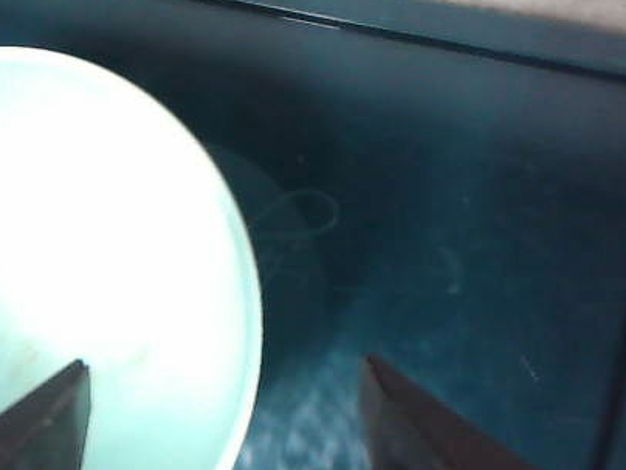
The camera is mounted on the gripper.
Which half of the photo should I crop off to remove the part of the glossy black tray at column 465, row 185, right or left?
right
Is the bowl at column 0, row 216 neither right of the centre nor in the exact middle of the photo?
yes
